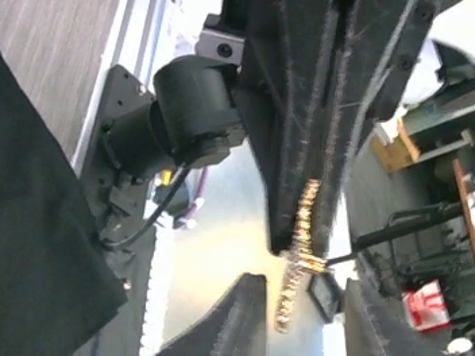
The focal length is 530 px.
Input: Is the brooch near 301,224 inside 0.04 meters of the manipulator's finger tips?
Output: yes
